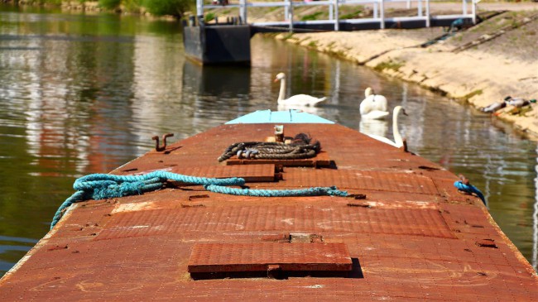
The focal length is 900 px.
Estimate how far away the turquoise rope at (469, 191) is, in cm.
904.7
